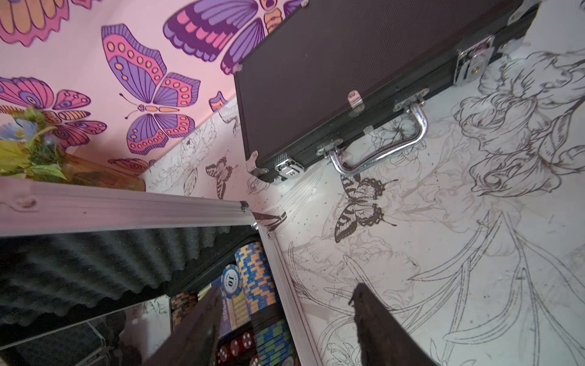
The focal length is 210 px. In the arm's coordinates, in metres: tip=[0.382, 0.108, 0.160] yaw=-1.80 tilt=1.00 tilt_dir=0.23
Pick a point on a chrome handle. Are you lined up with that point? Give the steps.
Chrome handle: pixel (415, 111)
Where the gripper would land if it went straight down: (370, 283)
Gap right in the picture ≈ 0.071 m
Gap up in the picture ≈ 0.152 m
Picture right, in the arm's axes = (cos(yaw), sin(yaw)) = (cos(-1.80), sin(-1.80)) = (-0.227, -0.974)
Picture up, in the arm's axes = (-sin(yaw), cos(yaw)) = (0.974, -0.227)
Move = gap right × picture right + gap up × picture up = 0.071 × (-0.227, -0.974) + 0.152 × (0.974, -0.227) = (0.132, -0.104) m
New position = tip + move = (0.382, 0.108) + (0.132, -0.104) = (0.514, 0.004) m
Distance to move = √(0.132² + (-0.104)²) = 0.168 m
Lined up (within 0.02 m)? 0.168 ≥ 0.02, so no
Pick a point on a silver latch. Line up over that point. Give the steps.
Silver latch: pixel (474, 57)
Where the gripper would land if it went straight down: (370, 283)
Gap right in the picture ≈ 0.121 m
Gap up in the picture ≈ 0.171 m
Picture right, in the arm's axes = (cos(yaw), sin(yaw)) = (cos(-1.80), sin(-1.80)) = (-0.227, -0.974)
Picture up, in the arm's axes = (-sin(yaw), cos(yaw)) = (0.974, -0.227)
Move = gap right × picture right + gap up × picture up = 0.121 × (-0.227, -0.974) + 0.171 × (0.974, -0.227) = (0.139, -0.157) m
New position = tip + move = (0.382, 0.108) + (0.139, -0.157) = (0.521, -0.049) m
Distance to move = √(0.139² + (-0.157)²) = 0.210 m
Lined up before the move (within 0.02 m)? 0.210 ≥ 0.02, so no
